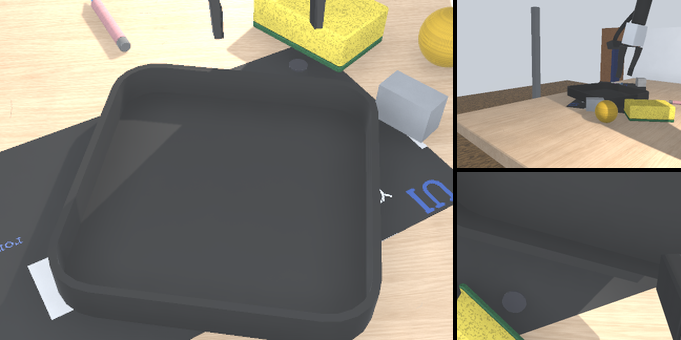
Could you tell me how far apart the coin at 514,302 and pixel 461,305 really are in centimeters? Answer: 3.7 cm
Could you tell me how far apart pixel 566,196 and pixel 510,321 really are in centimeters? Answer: 10.9 cm
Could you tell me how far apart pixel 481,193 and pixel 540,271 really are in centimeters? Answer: 6.6 cm
